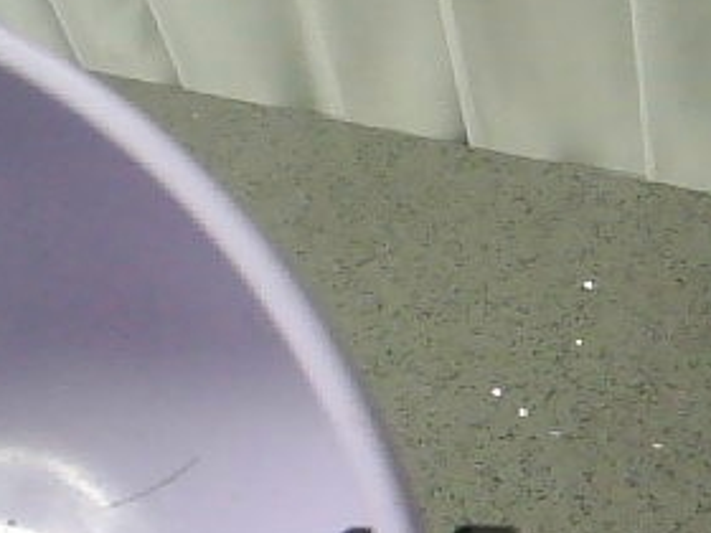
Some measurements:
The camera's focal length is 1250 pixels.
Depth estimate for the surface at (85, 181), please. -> It's about 142 millimeters away.
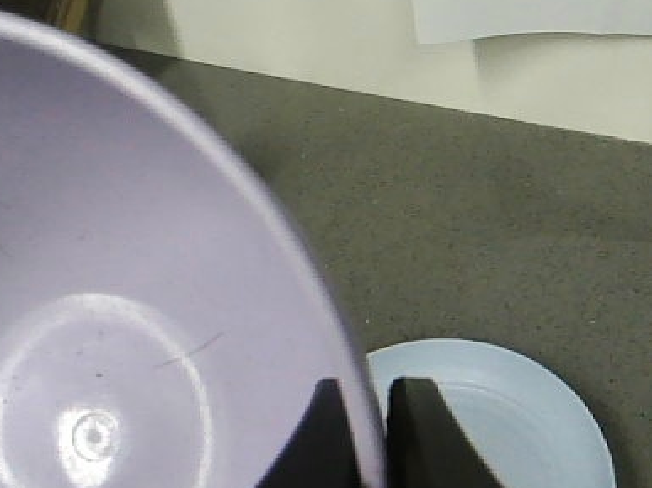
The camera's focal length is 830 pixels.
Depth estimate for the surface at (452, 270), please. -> It's about 672 millimeters away.
